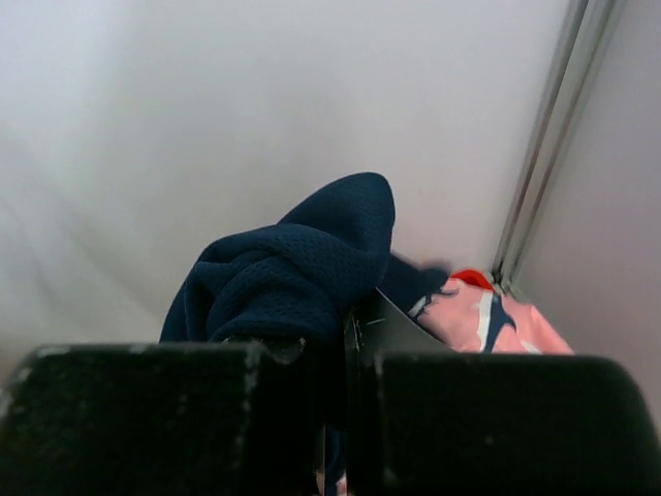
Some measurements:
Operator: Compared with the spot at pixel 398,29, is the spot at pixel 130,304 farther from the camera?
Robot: Yes
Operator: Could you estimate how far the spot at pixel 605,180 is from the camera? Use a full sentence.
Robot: The spot at pixel 605,180 has a depth from the camera of 16.5 inches.
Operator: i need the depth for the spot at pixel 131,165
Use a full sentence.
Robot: The estimated depth of the spot at pixel 131,165 from the camera is 13.9 inches.
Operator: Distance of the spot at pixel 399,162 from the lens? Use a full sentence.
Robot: The estimated depth of the spot at pixel 399,162 from the camera is 17.7 inches.
